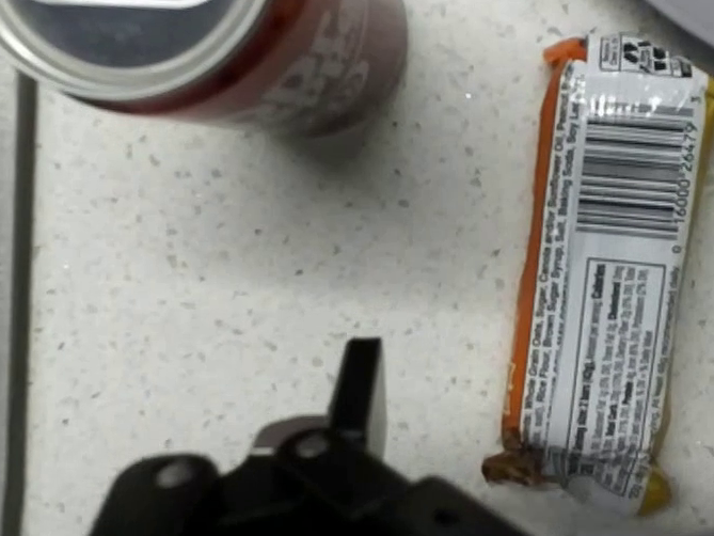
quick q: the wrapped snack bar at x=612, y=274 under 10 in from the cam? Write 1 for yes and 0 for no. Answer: 1
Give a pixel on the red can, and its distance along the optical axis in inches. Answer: x=174, y=15, 4.7 in
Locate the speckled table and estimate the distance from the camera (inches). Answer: x=237, y=274, 9.2 in
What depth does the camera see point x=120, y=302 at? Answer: 9.5 in
